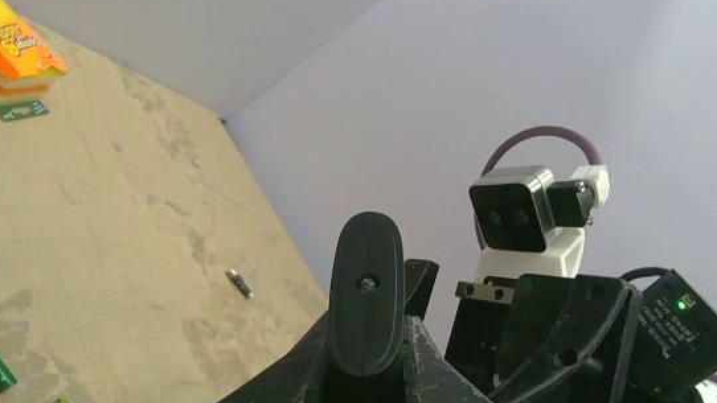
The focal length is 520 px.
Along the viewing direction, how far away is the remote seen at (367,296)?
0.101 metres
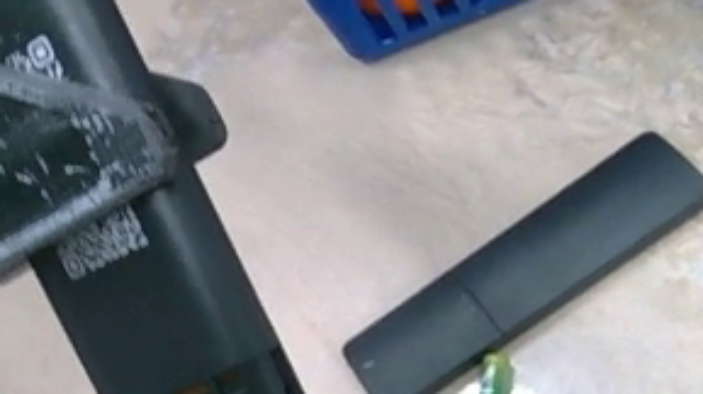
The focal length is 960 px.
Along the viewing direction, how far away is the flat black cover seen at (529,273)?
0.371 metres
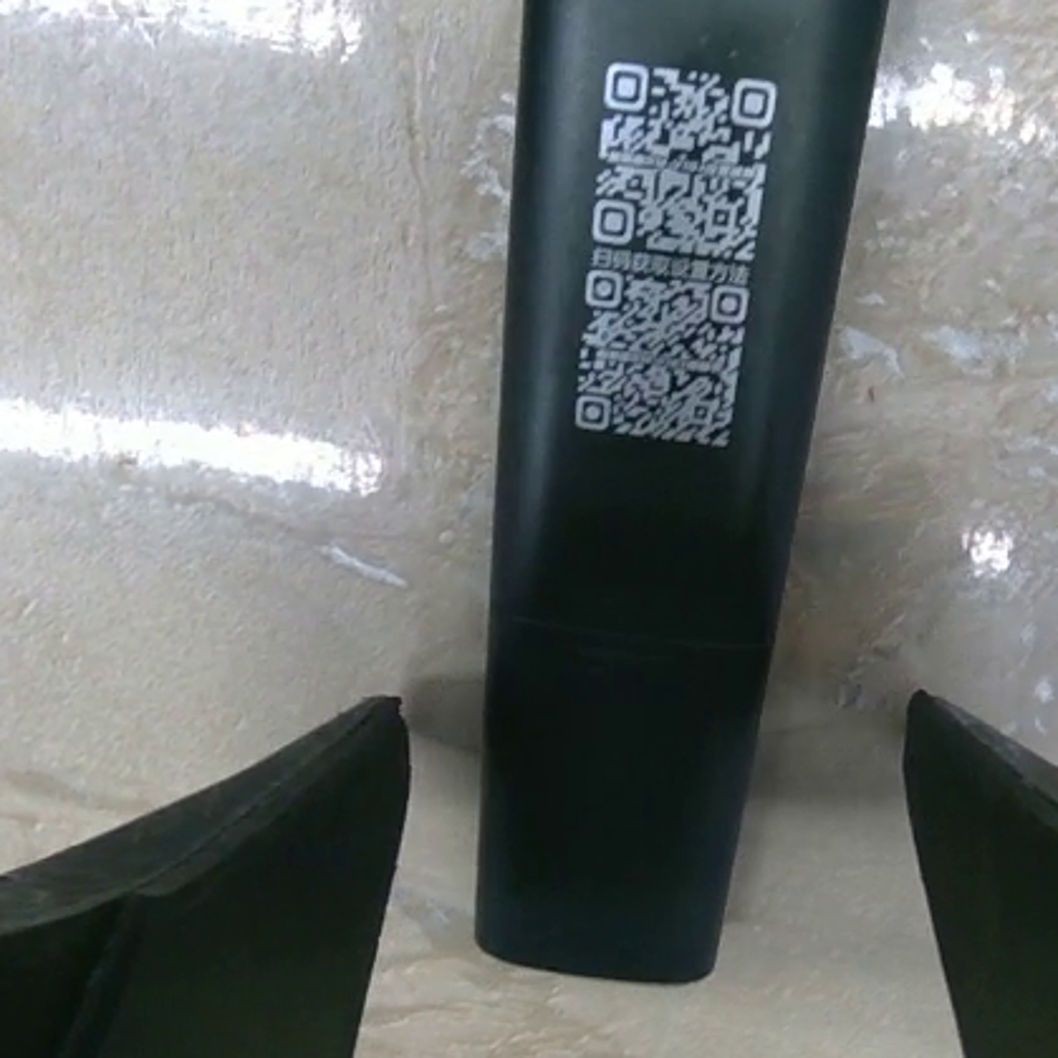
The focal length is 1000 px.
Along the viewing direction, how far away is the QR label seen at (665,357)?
0.115 metres
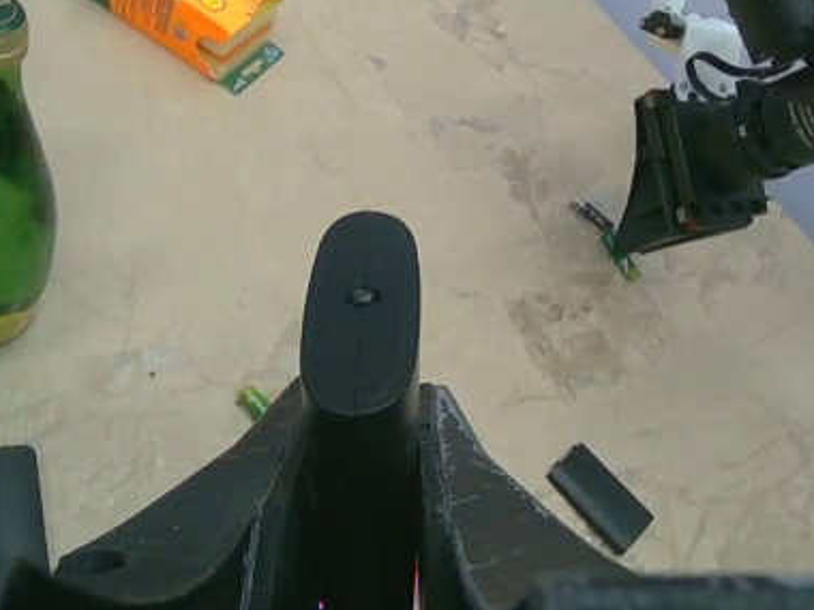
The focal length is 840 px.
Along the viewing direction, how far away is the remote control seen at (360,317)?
0.104 metres
